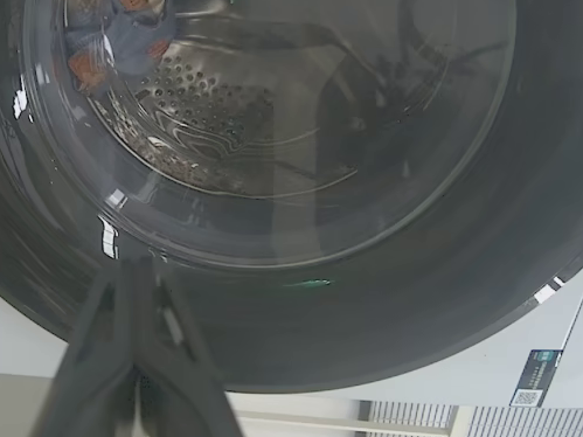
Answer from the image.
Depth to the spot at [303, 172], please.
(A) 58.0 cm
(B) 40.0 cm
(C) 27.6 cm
(B) 40.0 cm
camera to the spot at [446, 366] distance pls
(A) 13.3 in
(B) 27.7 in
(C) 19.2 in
(C) 19.2 in
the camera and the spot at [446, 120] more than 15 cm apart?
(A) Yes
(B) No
(A) Yes
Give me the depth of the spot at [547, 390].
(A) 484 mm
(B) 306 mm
(A) 484 mm
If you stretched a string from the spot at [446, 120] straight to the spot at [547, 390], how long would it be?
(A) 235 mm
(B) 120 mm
(A) 235 mm
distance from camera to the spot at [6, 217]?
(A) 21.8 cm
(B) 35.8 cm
(B) 35.8 cm
